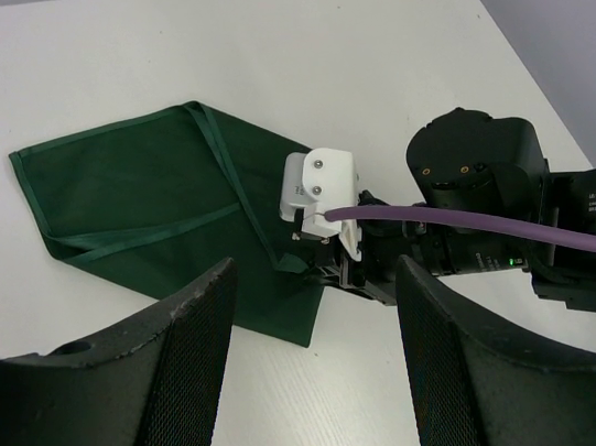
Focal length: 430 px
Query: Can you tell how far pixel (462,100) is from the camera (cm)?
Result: 63.7 cm
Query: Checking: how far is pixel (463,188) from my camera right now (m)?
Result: 0.241 m
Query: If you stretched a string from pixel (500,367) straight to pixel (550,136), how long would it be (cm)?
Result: 73.0 cm
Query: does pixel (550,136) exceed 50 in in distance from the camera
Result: nope
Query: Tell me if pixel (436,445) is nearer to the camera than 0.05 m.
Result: nope
